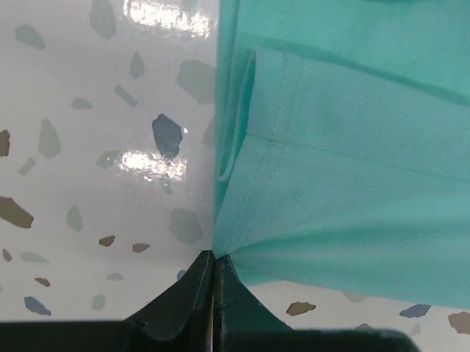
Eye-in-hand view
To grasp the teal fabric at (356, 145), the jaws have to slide right.
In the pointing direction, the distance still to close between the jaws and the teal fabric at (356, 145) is 3.1 centimeters.
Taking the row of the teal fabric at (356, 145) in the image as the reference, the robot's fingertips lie below it.
